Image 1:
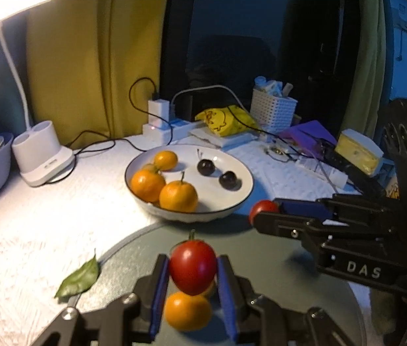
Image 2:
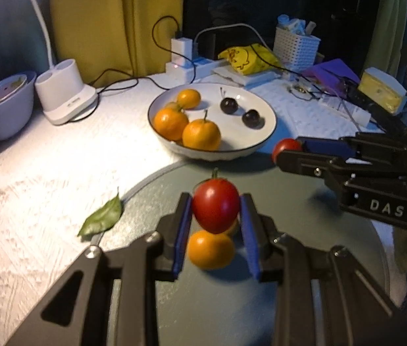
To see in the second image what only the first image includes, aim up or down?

Up.

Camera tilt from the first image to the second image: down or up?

Down.

